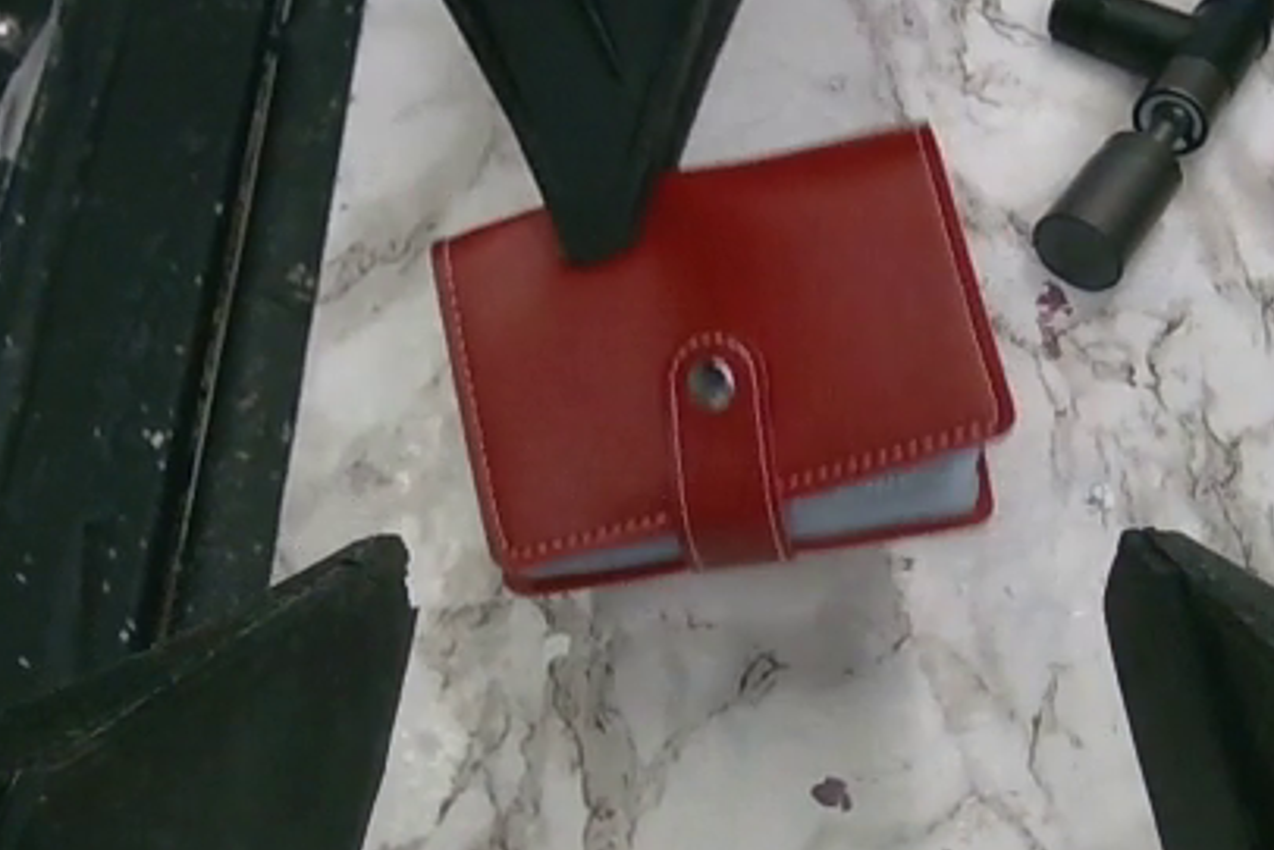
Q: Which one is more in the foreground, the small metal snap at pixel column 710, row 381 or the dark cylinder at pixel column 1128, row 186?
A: The small metal snap, I think.
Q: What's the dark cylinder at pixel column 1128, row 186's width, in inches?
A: About 1.0 in across.
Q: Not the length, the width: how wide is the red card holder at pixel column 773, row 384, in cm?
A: About 10.2 cm.
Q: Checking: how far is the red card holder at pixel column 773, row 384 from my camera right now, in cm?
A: Maybe 22.9 cm.
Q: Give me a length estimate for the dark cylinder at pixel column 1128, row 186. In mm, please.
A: I'd guess 58 mm.
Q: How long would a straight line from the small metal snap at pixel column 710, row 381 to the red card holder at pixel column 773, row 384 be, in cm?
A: About 1.2 cm, straight-line.
